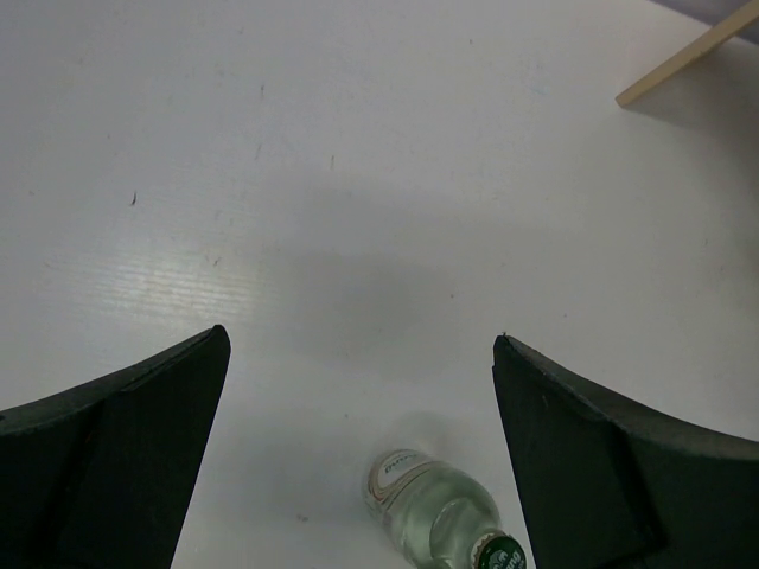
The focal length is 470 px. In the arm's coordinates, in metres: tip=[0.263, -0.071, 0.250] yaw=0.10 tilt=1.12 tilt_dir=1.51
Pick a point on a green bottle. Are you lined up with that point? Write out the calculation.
Green bottle: pixel (439, 516)
Where the gripper would land if it went straight down: (278, 368)
Gap right in the picture: about 0.080 m
Gap up in the picture: about -0.085 m
Picture right, in the arm's axes = (cos(yaw), sin(yaw)) = (cos(0.10), sin(0.10)) = (0.995, 0.100)
Picture up, in the arm's axes = (-sin(yaw), cos(yaw)) = (-0.100, 0.995)
Move = gap right * picture right + gap up * picture up = 0.080 * (0.995, 0.100) + (-0.085) * (-0.100, 0.995) = (0.088, -0.077) m
Target = tip + move = (0.263, -0.071) + (0.088, -0.077) = (0.351, -0.148) m
Distance to move = sqrt(0.088^2 + (-0.077)^2) = 0.117 m
Lined up (within 0.02 m)? 0.117 >= 0.02, so no
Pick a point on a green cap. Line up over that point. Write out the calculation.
Green cap: pixel (502, 551)
Where the gripper would land if it went straight down: (278, 368)
Gap right in the picture: about 0.096 m
Gap up in the picture: about -0.093 m
Picture right, in the arm's axes = (cos(yaw), sin(yaw)) = (cos(0.10), sin(0.10)) = (0.995, 0.100)
Picture up, in the arm's axes = (-sin(yaw), cos(yaw)) = (-0.100, 0.995)
Move = gap right * picture right + gap up * picture up = 0.096 * (0.995, 0.100) + (-0.093) * (-0.100, 0.995) = (0.105, -0.083) m
Target = tip + move = (0.263, -0.071) + (0.105, -0.083) = (0.368, -0.154) m
Distance to move = sqrt(0.105^2 + (-0.083)^2) = 0.134 m
Lined up before the move (within 0.02 m)? 0.134 >= 0.02, so no
